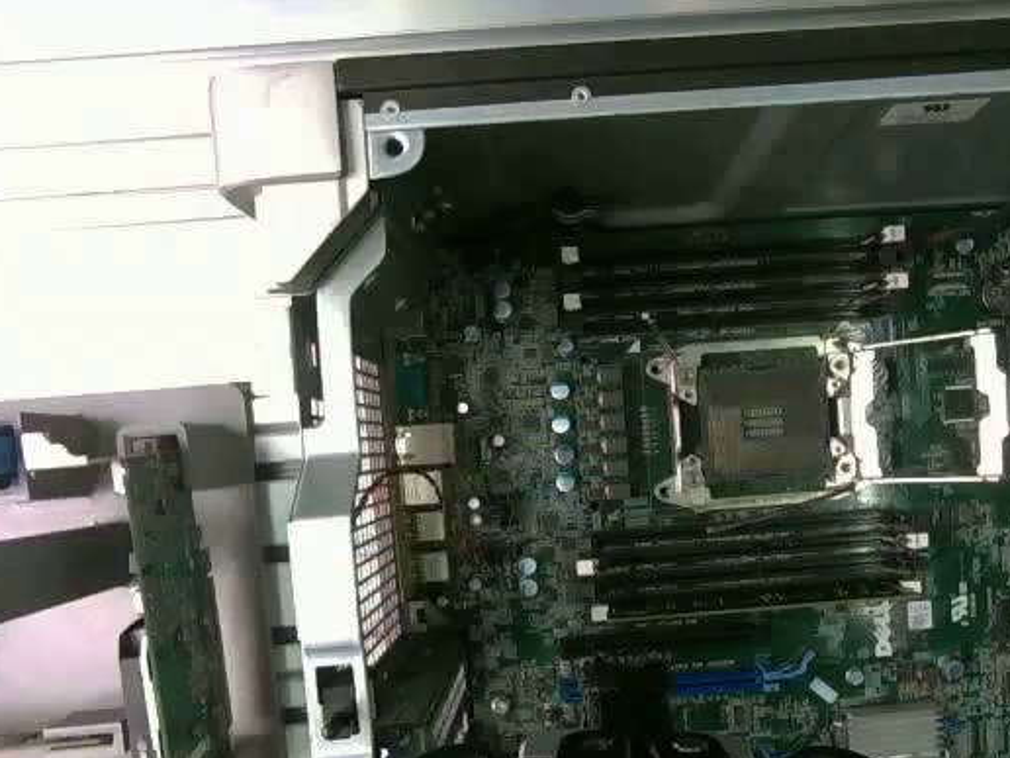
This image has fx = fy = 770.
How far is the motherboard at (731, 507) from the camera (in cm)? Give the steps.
True size ≈ 23.9 cm
Edge pixels: (721, 227), (741, 744)
Size in the image = √((741 − 721)² + (744 − 227)²) = 517 px
Distance = focal length × true size / size in the image = 770 × 23.9 / 517 = 35.6 cm
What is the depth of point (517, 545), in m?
0.355
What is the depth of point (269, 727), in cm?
37.2
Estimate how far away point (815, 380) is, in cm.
35.3
